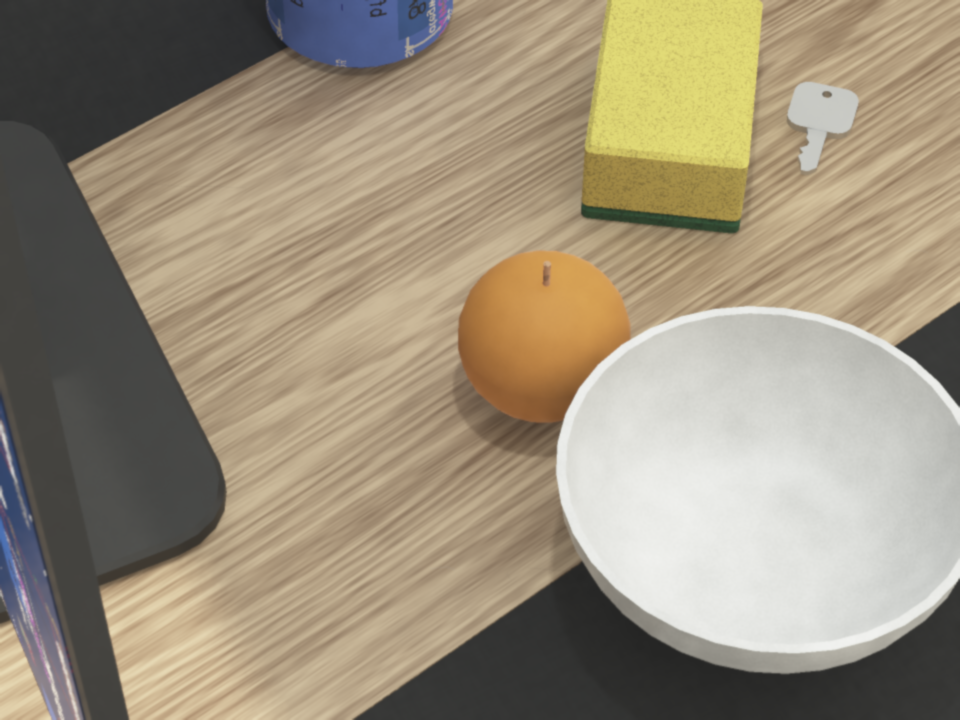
Question: Please compute the straight-line distance between the sponge at pixel x=672, y=113 and the spot at pixel x=710, y=34. A rough figure will do.
Answer: 5 centimetres

Question: Straight-line distance, the key at pixel x=820, y=118 to the bowl at pixel x=765, y=488? A rough figure will do.
Answer: 18 centimetres

Question: For the log: distance between the spot at pixel x=648, y=319 and the spot at pixel x=901, y=608? A rough figure will do.
Answer: 16 centimetres

Question: quick check: the key at pixel x=820, y=118 or the spot at pixel x=901, y=608 closer to cam?
Answer: The spot at pixel x=901, y=608

Question: Find the distance between the spot at pixel x=83, y=419 and the camera. A rough figure will do.
Answer: 77 centimetres

Question: camera to the sponge at pixel x=672, y=113 distance pls
A rough figure will do.
Answer: 83 centimetres

Question: I need to know: is the bowl at pixel x=765, y=488 over 100 centimetres from the camera? Answer yes or no.
Answer: No

